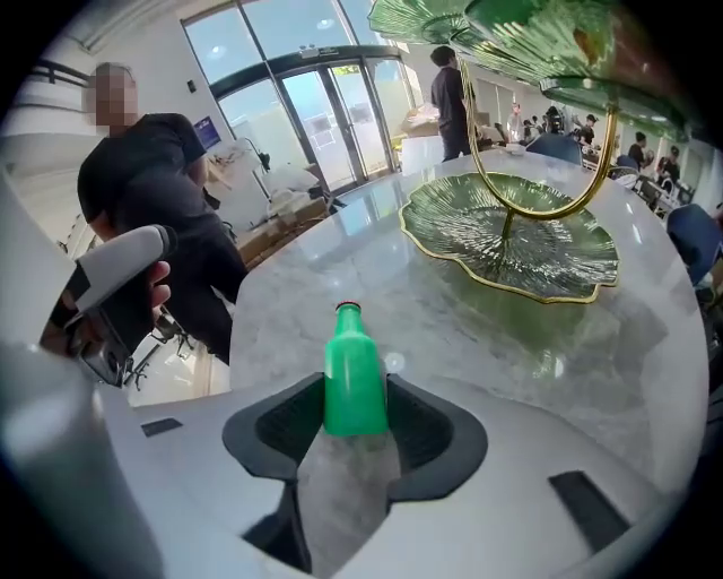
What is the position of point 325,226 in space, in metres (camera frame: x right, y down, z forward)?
(-0.063, -0.122, 0.309)

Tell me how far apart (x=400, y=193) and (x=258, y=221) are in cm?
261.4

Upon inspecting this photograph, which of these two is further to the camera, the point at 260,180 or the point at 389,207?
the point at 260,180

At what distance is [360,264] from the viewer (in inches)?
7.92

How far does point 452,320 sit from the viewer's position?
0.399 feet

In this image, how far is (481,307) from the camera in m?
0.120

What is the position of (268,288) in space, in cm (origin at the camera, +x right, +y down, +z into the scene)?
(-13.1, -0.3, 23.0)

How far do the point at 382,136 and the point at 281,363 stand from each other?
12.391 ft

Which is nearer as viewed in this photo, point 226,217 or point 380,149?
point 226,217

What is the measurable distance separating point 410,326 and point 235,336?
204mm

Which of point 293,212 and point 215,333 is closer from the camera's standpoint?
point 215,333

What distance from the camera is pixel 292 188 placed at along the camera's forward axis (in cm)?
165.8

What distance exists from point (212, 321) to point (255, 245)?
1172mm

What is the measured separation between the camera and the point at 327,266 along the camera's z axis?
0.219m

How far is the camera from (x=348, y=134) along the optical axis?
2.268 meters

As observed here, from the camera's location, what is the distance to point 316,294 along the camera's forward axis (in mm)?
190

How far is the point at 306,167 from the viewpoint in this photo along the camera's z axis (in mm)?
2079

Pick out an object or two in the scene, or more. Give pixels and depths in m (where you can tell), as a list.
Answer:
- small green bottle (354, 374)
- counter (475, 339): 0.106 m
